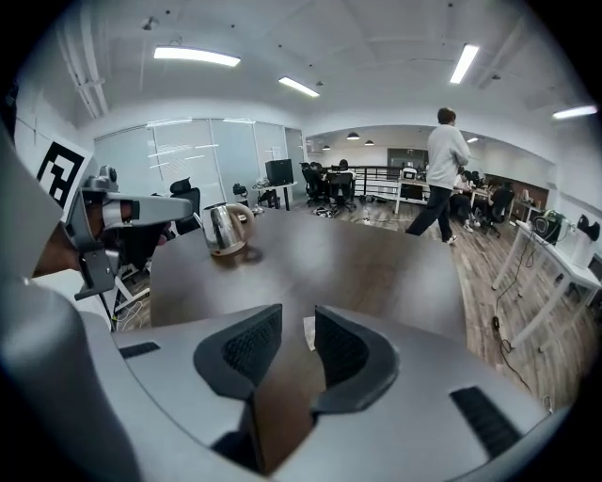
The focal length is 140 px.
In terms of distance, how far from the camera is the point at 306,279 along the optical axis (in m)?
0.353

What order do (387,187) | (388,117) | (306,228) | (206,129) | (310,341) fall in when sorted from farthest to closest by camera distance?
(387,187) → (388,117) → (206,129) → (306,228) → (310,341)

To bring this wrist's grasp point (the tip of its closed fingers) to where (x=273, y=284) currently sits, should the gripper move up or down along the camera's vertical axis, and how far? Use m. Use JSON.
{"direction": "down", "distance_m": 0.067}

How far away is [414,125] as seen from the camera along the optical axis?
8.141 ft

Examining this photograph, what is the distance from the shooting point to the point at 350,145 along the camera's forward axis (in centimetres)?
467.3

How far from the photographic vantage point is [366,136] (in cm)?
417.6

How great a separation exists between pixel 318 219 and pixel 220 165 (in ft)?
9.618

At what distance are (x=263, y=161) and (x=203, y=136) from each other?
1.577 meters

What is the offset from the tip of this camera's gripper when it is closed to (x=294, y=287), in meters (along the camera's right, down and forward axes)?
(-0.003, 0.069, 0.223)

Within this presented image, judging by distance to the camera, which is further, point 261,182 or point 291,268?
point 261,182

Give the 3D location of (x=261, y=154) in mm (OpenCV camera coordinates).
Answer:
(-971, -2087, 3276)

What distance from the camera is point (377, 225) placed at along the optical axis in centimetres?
234.4

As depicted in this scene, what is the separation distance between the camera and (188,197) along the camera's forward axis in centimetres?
150.3

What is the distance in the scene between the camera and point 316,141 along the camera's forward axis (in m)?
5.123

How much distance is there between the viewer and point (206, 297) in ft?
1.016

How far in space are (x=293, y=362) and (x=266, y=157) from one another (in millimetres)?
4059

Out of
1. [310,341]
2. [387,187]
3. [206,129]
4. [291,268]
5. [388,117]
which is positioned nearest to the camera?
[310,341]

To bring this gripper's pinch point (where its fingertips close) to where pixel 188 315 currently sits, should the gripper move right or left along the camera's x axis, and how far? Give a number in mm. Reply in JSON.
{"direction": "left", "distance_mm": 248}

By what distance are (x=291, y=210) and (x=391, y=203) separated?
2.758m

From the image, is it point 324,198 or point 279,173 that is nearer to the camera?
point 279,173

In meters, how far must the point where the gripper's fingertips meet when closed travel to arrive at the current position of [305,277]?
0.258

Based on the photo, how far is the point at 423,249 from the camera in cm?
39.7

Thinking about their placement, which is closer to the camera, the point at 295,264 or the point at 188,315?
the point at 188,315

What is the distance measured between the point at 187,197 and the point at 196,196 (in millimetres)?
136

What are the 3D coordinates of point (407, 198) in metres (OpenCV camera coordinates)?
(3.207, -1.143, 3.543)

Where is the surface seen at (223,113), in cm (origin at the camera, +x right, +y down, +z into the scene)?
(-161.3, -262.8, 224.9)

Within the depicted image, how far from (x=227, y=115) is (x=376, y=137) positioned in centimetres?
465.0
